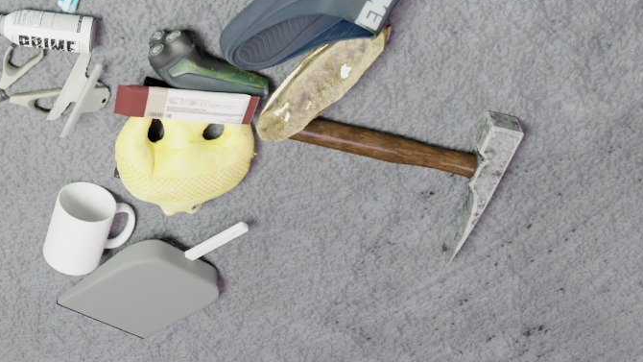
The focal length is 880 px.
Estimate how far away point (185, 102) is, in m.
0.982
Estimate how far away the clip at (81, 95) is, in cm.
102.0
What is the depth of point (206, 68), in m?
0.963
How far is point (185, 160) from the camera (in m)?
1.014
